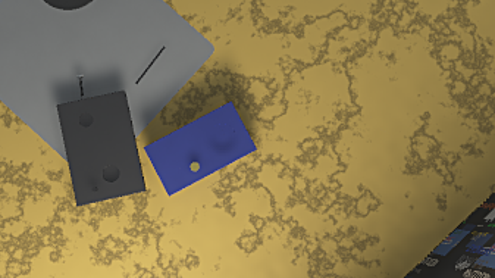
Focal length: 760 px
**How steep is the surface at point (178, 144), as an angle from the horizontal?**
0°.

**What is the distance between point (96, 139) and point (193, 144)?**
129 mm.

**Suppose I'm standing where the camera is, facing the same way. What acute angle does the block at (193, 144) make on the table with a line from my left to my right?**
28°.

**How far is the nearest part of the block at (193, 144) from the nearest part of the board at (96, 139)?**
9 mm.

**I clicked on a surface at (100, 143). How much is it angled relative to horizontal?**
0°.

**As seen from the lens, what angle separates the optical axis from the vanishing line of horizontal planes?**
84°.

